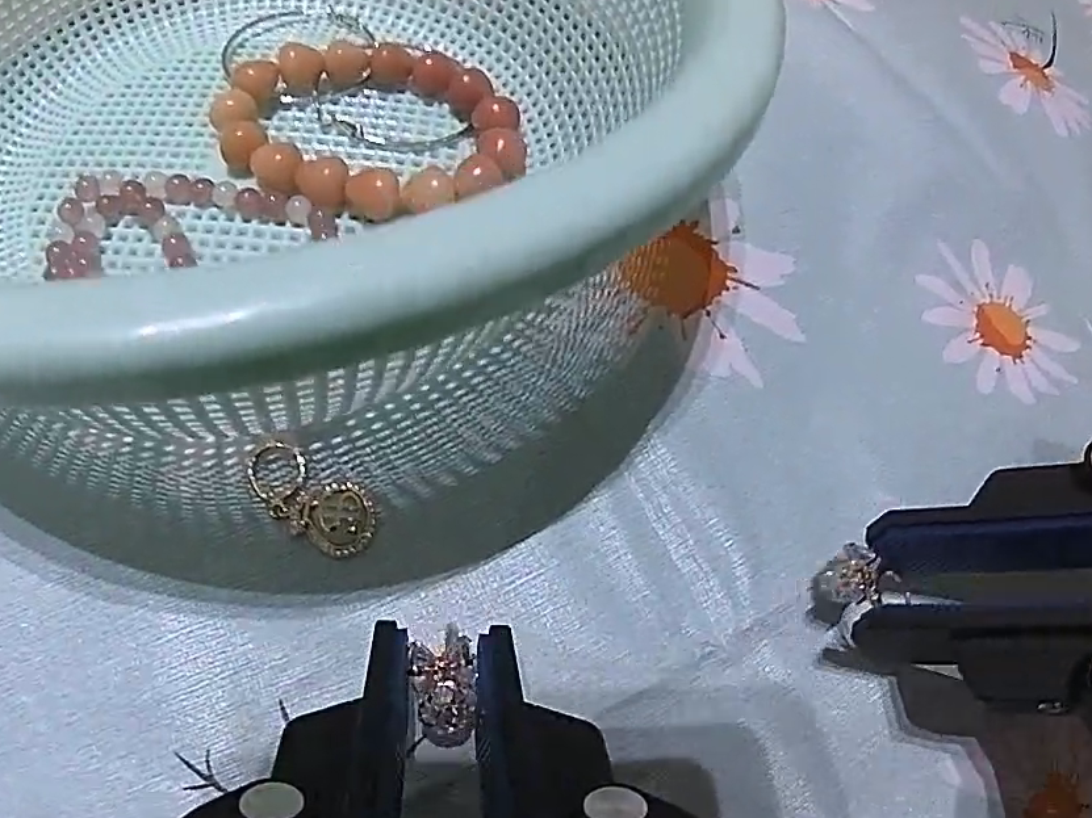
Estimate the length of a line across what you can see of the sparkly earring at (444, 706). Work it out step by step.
Actual span ≈ 2.0 cm
Opposite edges: (441, 636), (446, 748)
Span in pixels = √((446 − 441)² + (748 − 636)²) = 112 px
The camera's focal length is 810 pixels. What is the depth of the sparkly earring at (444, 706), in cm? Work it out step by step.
Depth = focal length × actual span / span in pixels = 810 × 2.0 / 112 = 14.5 cm
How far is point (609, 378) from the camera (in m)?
0.164
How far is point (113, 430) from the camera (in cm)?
15.2
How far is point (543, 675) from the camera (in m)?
0.139
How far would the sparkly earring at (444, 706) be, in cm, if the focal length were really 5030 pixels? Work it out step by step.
Depth = focal length × actual span / span in pixels = 5030 × 2.0 / 112 = 89.8 cm
